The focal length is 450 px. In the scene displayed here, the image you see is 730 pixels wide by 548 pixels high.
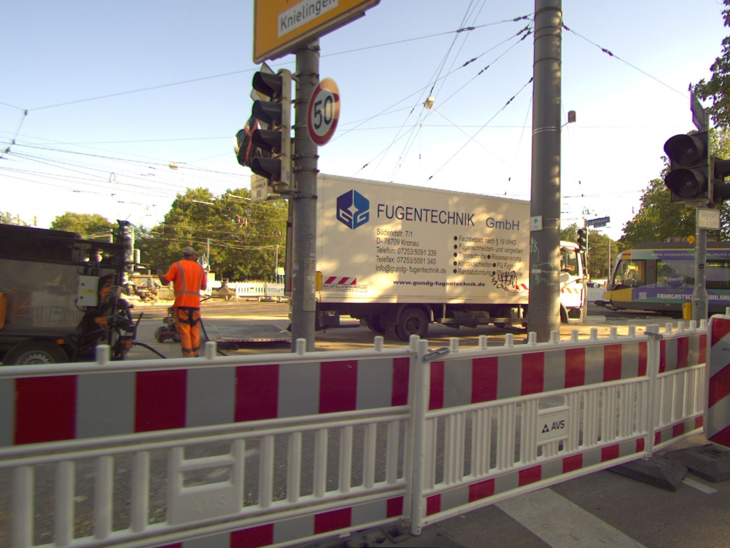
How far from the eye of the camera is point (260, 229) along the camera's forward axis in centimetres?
7802

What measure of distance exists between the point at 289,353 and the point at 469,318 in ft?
15.2

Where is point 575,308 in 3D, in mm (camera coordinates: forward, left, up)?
(12173, -5858, -928)

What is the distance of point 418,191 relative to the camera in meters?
10.0

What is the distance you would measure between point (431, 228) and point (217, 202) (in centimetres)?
7135

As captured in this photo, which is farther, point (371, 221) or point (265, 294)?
point (265, 294)

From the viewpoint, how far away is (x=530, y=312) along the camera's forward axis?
952 cm

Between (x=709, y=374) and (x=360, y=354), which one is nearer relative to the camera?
(x=709, y=374)

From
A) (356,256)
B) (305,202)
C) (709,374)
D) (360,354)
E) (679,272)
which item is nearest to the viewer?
(709,374)

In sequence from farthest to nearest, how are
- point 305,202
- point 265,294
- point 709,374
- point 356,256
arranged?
point 265,294 → point 356,256 → point 305,202 → point 709,374

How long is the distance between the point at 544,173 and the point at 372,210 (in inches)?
149

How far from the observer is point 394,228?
9829 millimetres

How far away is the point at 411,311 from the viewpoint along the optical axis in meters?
10.2

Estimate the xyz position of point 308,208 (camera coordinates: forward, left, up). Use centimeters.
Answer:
(468, 58, 64)

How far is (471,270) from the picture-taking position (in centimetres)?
1063

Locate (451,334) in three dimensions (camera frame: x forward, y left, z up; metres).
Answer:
(10.96, -2.14, -1.43)

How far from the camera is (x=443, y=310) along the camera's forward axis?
10.9 meters

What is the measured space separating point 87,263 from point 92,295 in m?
0.49

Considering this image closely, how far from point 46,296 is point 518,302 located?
9720 mm

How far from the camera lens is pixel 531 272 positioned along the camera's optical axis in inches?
375

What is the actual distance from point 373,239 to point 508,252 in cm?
365

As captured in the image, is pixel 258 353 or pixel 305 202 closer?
pixel 305 202

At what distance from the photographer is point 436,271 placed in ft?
33.6
